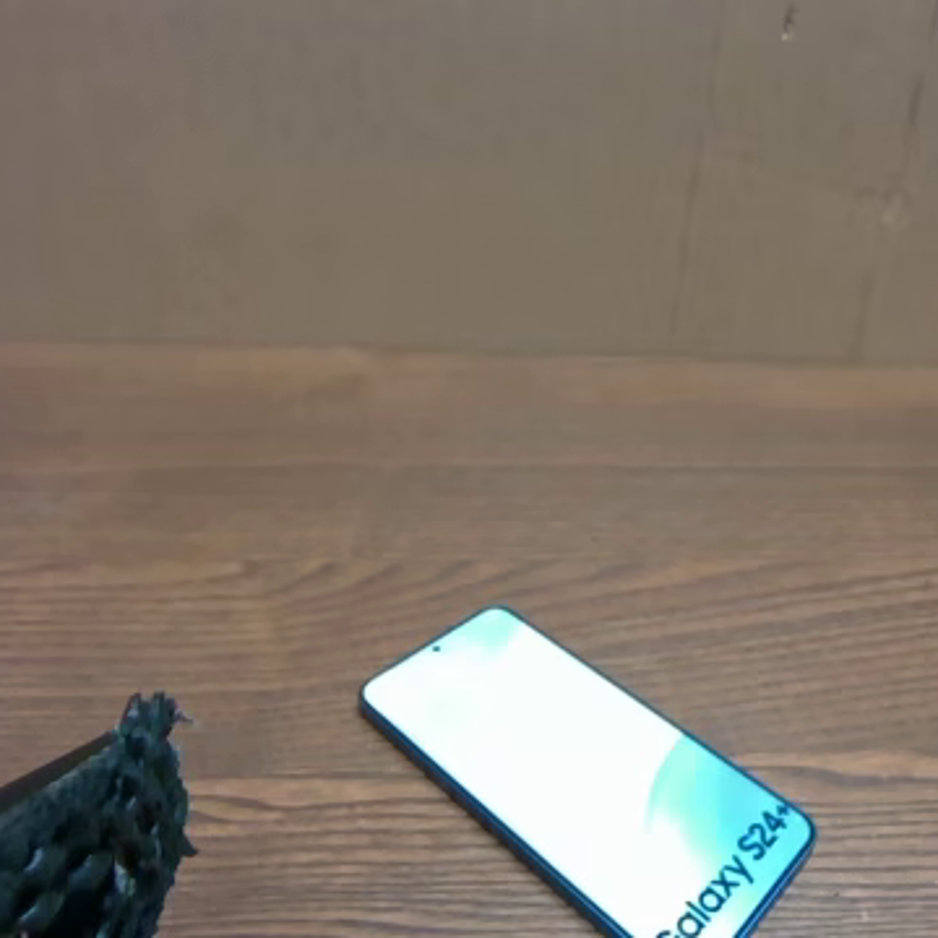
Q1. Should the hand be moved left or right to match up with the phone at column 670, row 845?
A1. right

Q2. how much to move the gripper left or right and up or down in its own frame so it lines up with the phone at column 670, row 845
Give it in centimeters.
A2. right 3 cm, then down 15 cm

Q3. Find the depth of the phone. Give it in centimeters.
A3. 27 cm

